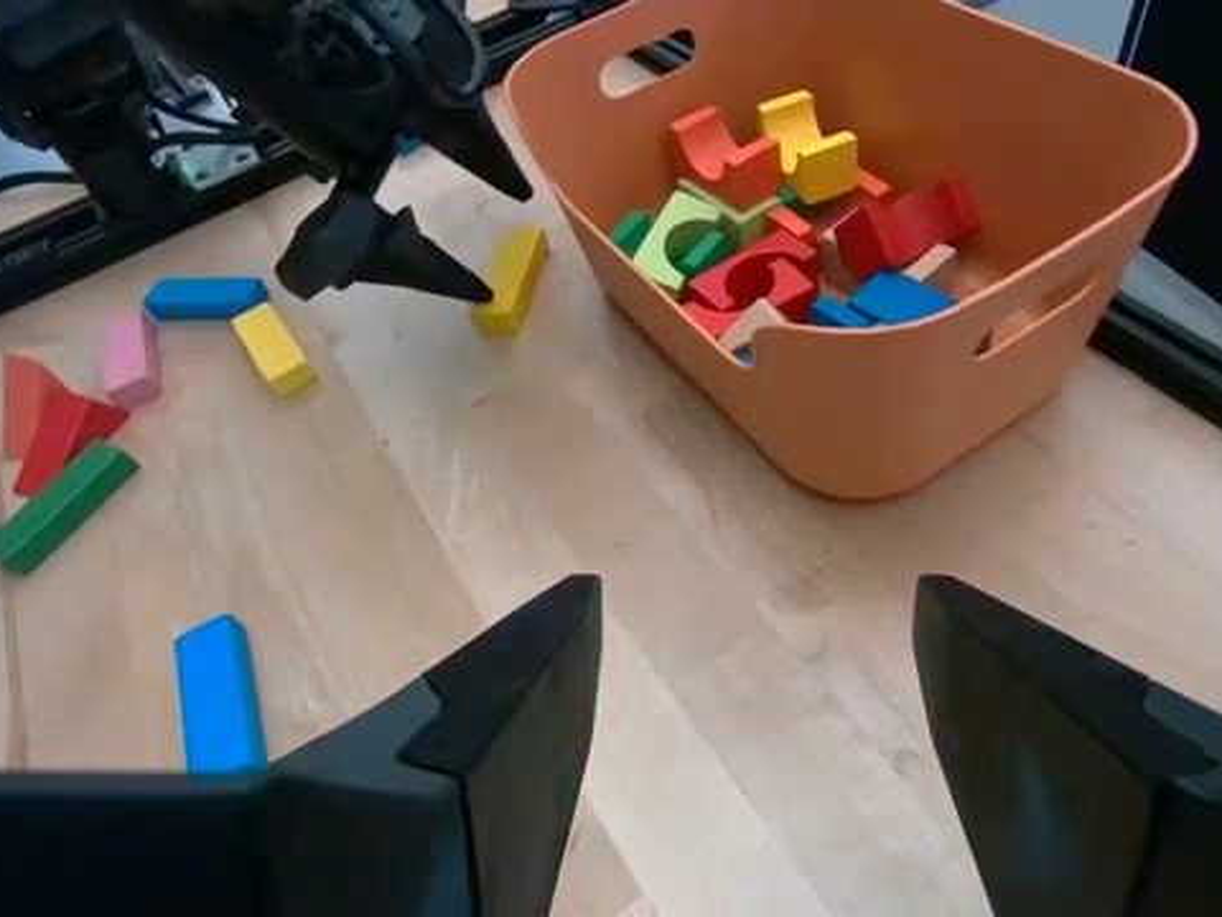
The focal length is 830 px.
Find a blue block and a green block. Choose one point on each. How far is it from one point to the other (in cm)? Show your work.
Blue block: at (225, 747), depth: about 31.4 cm
Green block: at (59, 508), depth: about 41.0 cm
Difference across the image: about 16.2 cm
Depth difference = 41.0 - 31.4 = 9.6 cm
Total distance = sqrt(difference across the image^2 + depth difference^2) = sqrt(16.2^2 + 9.6^2) = 18.8 cm
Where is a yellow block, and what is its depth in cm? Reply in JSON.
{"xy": [258, 327], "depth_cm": 47.6}
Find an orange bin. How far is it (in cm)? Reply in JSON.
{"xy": [971, 103], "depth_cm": 37.9}
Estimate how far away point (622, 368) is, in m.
0.428
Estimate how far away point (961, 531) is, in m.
0.338
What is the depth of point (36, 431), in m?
0.449
